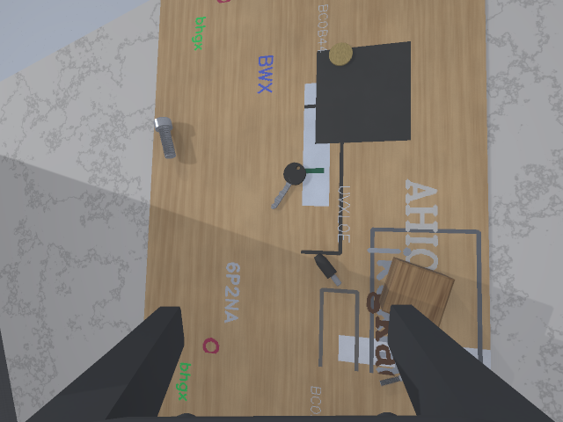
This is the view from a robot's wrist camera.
lens-to-block located at (416, 289) distance: 24.8 centimeters
lens-to-bolt located at (391, 380) distance: 28.2 centimeters
lens-to-key located at (291, 179) distance: 31.8 centimeters
lens-to-plug located at (326, 268) distance: 29.6 centimeters
